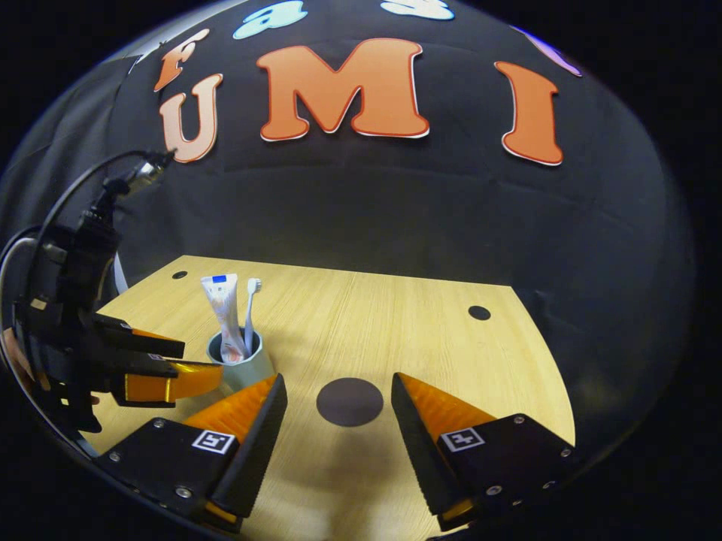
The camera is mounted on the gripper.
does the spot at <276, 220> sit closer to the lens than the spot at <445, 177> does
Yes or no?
no
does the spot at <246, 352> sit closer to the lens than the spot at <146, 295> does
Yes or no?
yes
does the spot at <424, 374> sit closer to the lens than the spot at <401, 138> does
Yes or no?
yes
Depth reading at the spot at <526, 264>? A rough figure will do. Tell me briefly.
The depth of the spot at <526, 264> is 20 inches.
